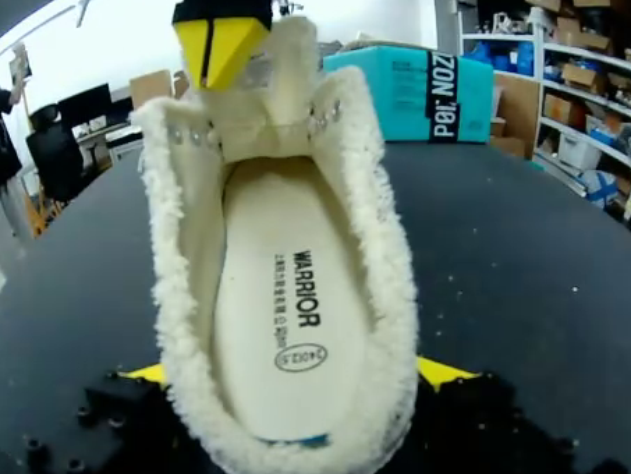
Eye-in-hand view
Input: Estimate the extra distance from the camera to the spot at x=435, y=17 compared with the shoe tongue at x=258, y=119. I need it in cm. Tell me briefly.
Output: 271.9 cm behind.
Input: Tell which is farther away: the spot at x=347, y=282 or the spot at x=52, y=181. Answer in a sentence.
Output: I'd go with the spot at x=52, y=181.
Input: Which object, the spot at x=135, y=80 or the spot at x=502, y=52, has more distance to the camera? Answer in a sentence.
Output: I think the spot at x=502, y=52.
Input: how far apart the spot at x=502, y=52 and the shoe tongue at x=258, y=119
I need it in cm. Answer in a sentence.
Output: I get 348.7 cm.
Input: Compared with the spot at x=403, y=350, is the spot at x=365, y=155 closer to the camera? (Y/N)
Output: N.
